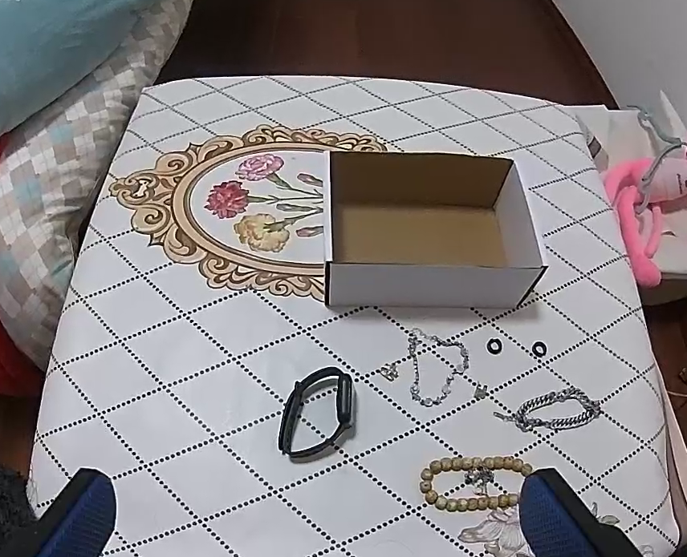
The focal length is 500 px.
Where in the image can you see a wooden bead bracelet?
(476, 484)

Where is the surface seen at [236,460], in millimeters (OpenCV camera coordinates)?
(-83, 141, 358)

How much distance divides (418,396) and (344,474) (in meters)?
0.088

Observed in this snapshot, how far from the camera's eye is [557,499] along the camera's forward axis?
90 millimetres

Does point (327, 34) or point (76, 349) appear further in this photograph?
point (327, 34)

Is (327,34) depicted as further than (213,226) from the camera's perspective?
Yes

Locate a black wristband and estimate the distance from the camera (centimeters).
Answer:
(317, 414), 38.0 centimeters

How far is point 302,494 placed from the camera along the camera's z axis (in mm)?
348

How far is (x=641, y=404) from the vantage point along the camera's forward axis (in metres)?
0.389

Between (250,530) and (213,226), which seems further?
(213,226)

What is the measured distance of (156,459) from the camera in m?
0.353

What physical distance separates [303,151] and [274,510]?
0.363 m

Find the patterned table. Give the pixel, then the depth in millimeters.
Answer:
(191, 426), 369 millimeters

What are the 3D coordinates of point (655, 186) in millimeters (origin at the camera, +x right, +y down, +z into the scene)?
(617, -197, 826)

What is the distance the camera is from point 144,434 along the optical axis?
0.362m

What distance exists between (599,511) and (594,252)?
26.3cm

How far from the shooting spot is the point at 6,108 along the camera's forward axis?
0.441 metres

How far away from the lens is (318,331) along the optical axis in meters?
0.417

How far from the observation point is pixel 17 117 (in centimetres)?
46.5

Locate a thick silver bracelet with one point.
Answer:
(556, 412)

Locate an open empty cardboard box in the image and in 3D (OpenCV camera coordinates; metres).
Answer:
(432,234), at (0.086, -0.043, 0.472)

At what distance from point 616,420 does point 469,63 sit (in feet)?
4.123

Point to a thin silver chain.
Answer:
[437,368]
